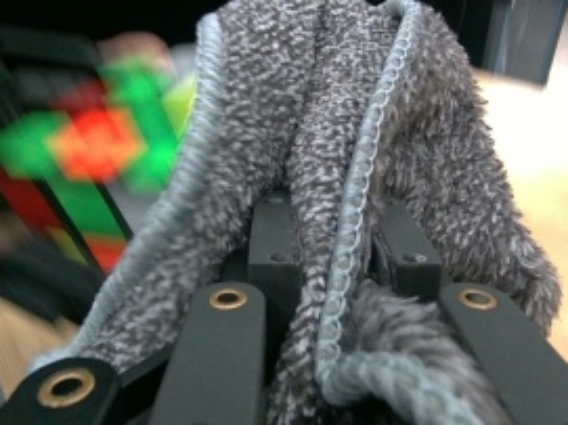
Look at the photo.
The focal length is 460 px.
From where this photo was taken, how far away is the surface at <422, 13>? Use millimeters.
Depth: 109 mm.

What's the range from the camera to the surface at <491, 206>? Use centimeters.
That's 10.7 cm.

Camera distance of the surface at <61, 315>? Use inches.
Close to 5.2 in.

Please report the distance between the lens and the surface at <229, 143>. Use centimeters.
Somewhere near 9.3 cm.

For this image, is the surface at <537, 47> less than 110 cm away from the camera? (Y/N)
N

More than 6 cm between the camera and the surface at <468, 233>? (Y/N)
Y

